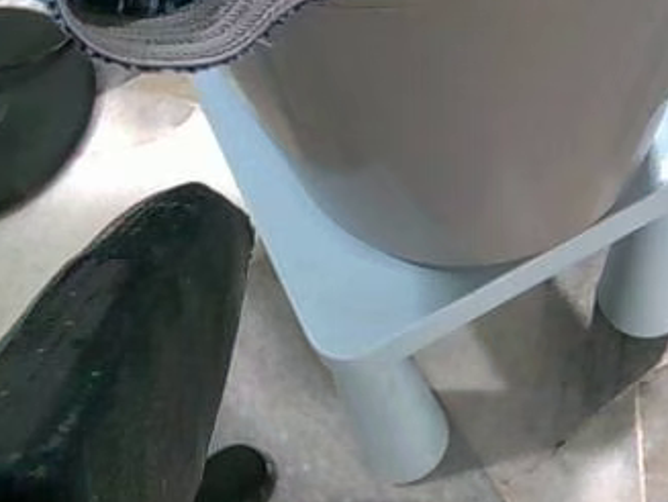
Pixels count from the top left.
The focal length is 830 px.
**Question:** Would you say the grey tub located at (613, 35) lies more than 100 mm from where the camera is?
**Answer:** Yes

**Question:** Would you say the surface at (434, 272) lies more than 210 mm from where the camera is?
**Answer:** Yes

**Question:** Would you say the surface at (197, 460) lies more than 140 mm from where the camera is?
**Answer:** No

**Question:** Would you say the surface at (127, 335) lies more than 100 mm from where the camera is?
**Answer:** No

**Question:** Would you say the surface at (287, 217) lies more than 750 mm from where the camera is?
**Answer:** No

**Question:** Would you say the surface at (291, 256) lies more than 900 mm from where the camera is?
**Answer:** No

